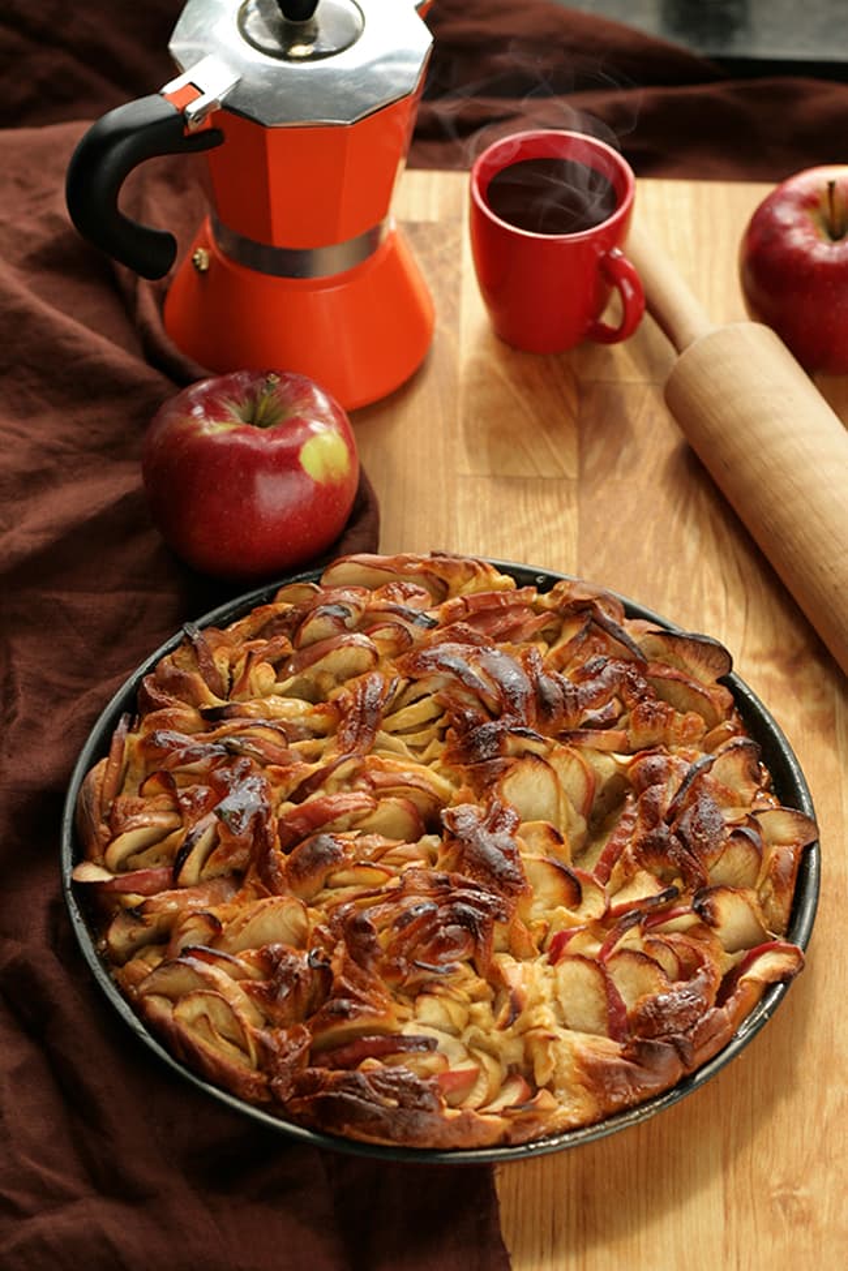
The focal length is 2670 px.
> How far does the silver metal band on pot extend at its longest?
6cm
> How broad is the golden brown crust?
25cm
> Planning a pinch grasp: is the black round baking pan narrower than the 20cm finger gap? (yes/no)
no
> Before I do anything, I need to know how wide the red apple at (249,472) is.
8cm
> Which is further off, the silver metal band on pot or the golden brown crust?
the silver metal band on pot
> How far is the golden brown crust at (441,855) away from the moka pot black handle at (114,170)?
30cm
